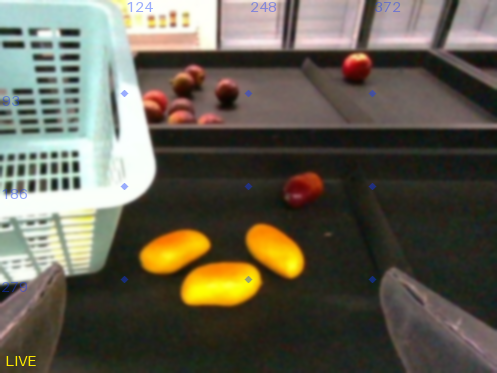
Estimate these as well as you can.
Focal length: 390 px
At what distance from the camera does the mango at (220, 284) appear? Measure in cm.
53.9
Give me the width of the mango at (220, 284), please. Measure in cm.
6.4
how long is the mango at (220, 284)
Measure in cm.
11.7
